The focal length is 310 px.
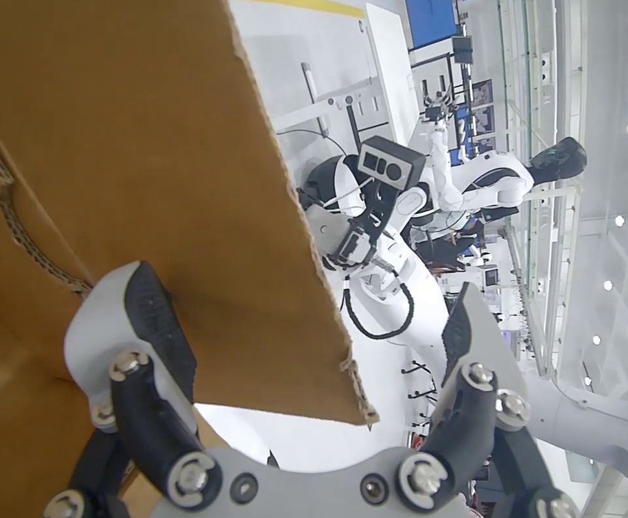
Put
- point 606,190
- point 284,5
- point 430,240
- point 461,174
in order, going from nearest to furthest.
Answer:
1. point 461,174
2. point 284,5
3. point 430,240
4. point 606,190

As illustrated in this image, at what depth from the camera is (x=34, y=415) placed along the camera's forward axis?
201 mm

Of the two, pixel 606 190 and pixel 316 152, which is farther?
pixel 606 190

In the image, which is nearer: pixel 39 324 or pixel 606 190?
pixel 39 324

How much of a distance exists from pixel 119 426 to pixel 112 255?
0.080 m

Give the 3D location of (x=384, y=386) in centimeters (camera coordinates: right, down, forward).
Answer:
(74.8, 134.4, 321.7)

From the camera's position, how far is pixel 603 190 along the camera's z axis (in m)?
5.253

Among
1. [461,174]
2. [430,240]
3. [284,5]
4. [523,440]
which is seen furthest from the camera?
[430,240]

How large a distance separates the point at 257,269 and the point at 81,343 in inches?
2.13

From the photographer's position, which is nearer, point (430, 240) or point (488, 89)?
point (430, 240)

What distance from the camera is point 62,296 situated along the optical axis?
15.2cm

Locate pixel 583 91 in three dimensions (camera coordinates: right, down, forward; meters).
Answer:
(4.343, -2.710, 4.810)

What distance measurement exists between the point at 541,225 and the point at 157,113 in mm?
7179

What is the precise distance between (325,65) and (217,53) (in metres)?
2.886

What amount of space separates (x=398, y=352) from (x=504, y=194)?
106.17 inches

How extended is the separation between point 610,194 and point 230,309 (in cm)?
739.3

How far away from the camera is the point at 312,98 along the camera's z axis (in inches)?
86.97

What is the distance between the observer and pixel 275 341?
0.120 metres

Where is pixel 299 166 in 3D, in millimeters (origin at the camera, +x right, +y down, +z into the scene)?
(-85, -566, 1910)

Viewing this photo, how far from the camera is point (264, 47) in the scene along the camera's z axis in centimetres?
182.0

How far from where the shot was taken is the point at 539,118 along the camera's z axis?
18.013 feet

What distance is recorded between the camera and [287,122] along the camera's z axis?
5.002 ft

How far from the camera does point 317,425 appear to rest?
197.1cm
